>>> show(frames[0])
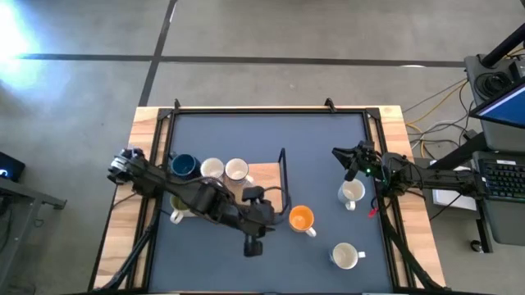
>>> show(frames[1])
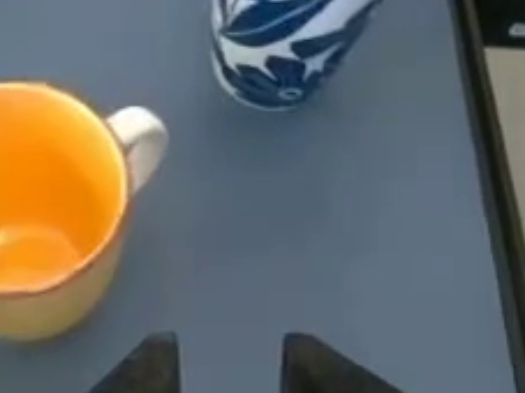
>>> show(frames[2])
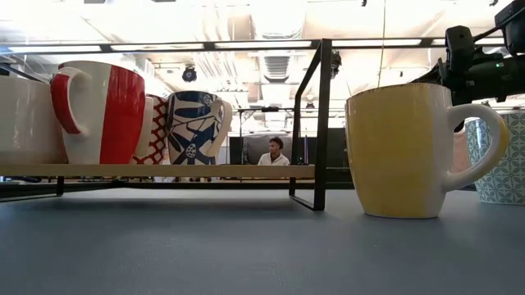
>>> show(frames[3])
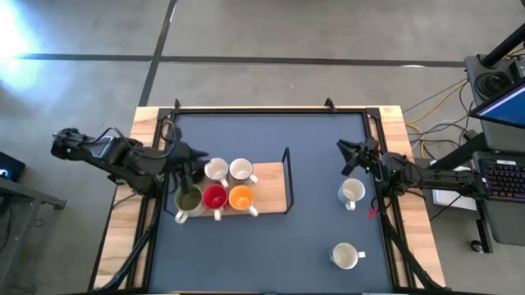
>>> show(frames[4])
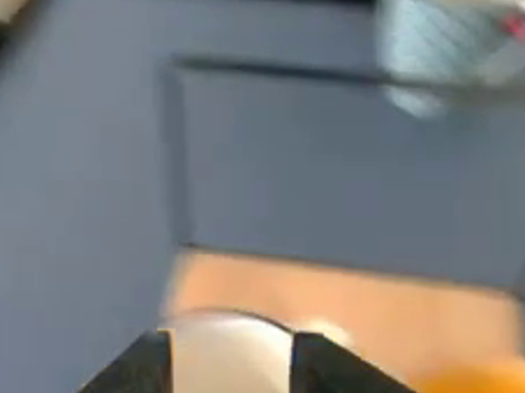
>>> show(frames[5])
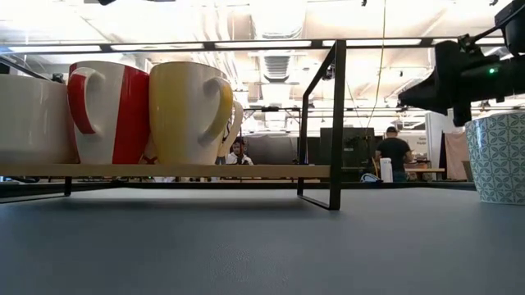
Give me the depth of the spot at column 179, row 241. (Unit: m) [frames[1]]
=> Looks like 0.367 metres.
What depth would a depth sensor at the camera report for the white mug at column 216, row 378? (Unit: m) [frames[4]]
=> Approximately 0.295 metres.
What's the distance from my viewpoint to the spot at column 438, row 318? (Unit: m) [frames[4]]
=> Roughly 0.432 metres.
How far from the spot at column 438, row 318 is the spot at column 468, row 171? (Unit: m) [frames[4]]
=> My estimate is 0.177 metres.
